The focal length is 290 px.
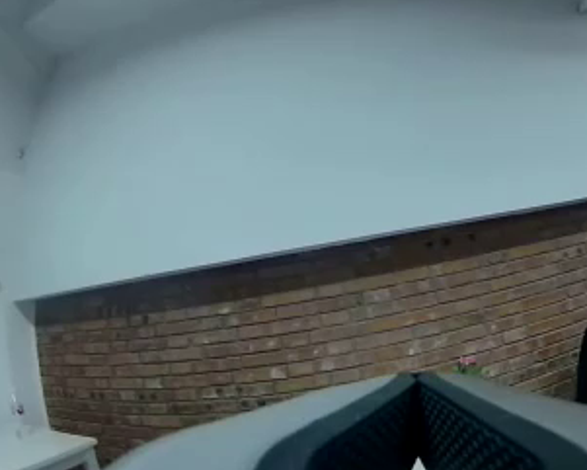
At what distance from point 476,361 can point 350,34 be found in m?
1.673

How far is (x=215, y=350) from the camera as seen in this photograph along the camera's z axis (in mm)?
1296

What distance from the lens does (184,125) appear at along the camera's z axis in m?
1.440

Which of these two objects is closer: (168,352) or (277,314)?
(277,314)

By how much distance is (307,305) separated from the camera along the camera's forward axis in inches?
48.15

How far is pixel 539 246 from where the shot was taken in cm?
97.6

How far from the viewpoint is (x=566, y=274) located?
908 mm

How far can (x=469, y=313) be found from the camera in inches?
40.08

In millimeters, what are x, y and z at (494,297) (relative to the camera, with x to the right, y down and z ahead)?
(804, 269, 997)

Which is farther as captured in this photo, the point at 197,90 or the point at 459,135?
the point at 197,90

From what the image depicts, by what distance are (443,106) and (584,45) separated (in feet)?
3.684

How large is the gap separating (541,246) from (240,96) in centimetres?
156.6

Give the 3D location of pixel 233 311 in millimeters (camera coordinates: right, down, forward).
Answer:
(-268, 323, 1311)

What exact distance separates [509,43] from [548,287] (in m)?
1.300

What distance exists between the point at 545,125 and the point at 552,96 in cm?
21.3

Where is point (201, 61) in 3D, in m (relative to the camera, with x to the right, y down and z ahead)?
(-0.543, -0.915, 1.535)

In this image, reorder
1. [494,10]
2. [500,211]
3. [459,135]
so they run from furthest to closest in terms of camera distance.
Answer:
[494,10]
[459,135]
[500,211]

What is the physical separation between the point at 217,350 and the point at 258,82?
1224 millimetres

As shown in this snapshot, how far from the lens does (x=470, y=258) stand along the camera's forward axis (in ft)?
3.490

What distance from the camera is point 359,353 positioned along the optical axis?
1.114 m

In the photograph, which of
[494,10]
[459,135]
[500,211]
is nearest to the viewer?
[500,211]

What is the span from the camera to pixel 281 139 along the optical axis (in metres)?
1.269

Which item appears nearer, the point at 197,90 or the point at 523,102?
the point at 523,102
